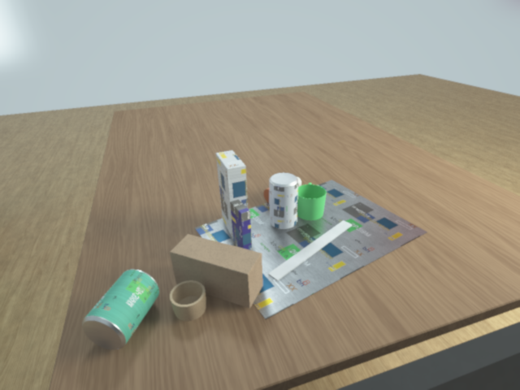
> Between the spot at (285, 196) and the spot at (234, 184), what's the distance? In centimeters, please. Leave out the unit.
12.2
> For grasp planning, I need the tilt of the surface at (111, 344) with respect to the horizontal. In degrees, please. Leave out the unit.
90
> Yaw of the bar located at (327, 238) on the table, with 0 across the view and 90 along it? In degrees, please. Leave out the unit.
44
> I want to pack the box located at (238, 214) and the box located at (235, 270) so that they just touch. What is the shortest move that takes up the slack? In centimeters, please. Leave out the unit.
5.4
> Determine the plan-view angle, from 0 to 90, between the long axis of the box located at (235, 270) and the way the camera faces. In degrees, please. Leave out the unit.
66
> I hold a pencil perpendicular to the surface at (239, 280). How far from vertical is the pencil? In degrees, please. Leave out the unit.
90
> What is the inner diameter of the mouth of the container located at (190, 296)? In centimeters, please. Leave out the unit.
5.2
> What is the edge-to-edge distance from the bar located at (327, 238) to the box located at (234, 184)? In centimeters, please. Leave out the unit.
12.2
